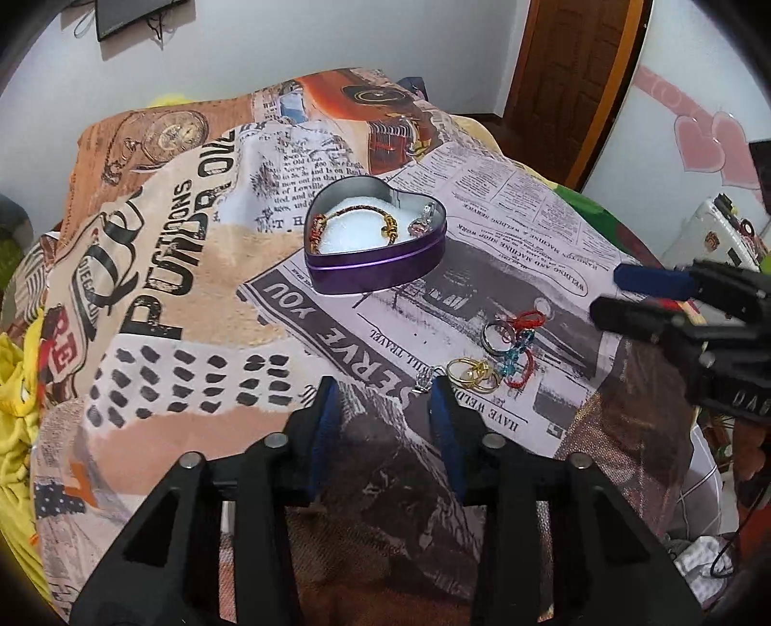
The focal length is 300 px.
Determine the physical width of the heart-shaped metal box at (389, 266).

10cm wide.

What's the depth of the printed bedspread at (188, 331) in this frame?

The camera is 14cm from the printed bedspread at (188, 331).

Guess how far the heart-shaped metal box at (389, 266) is from the lens.

18cm, roughly.

